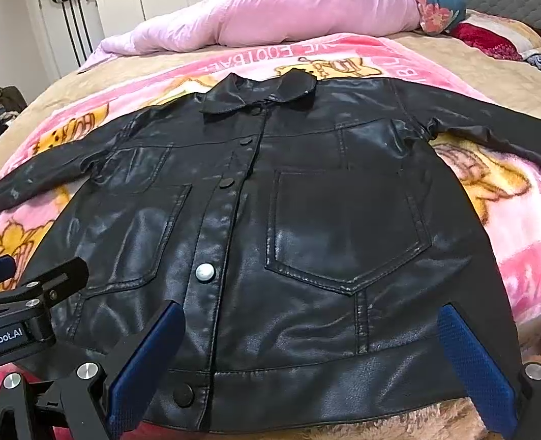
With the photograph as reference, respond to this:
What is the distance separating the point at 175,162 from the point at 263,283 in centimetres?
25.4

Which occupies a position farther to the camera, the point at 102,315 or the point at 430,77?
the point at 430,77

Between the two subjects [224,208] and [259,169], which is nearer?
[224,208]

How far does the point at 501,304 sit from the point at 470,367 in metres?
0.12

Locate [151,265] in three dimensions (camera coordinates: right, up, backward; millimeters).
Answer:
(-109, -41, -268)

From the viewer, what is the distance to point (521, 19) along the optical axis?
0.76 metres

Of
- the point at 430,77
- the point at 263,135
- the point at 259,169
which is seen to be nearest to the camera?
the point at 259,169

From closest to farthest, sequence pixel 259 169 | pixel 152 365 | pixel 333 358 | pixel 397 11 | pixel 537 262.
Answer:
1. pixel 152 365
2. pixel 333 358
3. pixel 537 262
4. pixel 259 169
5. pixel 397 11

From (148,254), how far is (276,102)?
329mm

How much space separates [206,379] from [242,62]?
721 mm

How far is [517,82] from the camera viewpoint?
0.54 meters

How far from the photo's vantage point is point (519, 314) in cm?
24.8

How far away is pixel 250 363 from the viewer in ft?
0.64

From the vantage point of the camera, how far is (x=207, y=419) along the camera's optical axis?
17.2 centimetres

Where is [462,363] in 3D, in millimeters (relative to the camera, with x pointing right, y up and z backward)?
(61, -48, -80)

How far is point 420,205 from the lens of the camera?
0.26 meters

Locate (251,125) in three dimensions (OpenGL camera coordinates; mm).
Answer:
(-30, 140, -449)

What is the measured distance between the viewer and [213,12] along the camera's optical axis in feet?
2.88

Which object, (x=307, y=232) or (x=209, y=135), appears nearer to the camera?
(x=307, y=232)

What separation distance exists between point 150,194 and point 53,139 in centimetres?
47.3

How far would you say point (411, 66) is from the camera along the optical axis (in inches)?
22.66

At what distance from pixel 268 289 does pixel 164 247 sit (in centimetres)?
11.3

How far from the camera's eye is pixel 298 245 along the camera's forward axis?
0.25 metres
